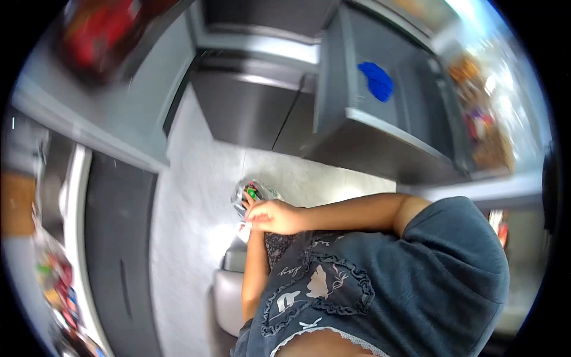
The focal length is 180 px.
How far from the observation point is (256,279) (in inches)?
15.38

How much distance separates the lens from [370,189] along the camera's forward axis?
4.469 feet

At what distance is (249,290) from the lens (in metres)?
0.370

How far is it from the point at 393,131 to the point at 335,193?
1178 millimetres

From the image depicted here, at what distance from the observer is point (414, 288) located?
113 mm

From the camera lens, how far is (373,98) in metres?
0.469

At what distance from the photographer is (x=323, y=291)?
23.2cm

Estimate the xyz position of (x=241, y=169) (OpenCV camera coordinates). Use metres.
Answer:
(-0.265, -0.130, 1.307)

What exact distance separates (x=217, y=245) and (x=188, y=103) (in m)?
1.119

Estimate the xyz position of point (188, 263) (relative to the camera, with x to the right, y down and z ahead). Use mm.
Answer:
(-717, 615, 1256)

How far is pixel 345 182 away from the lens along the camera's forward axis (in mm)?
1400

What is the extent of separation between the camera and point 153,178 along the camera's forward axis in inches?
43.76

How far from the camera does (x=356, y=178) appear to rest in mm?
1428

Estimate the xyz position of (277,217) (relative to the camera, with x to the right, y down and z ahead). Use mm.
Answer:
(-1, 57, 340)
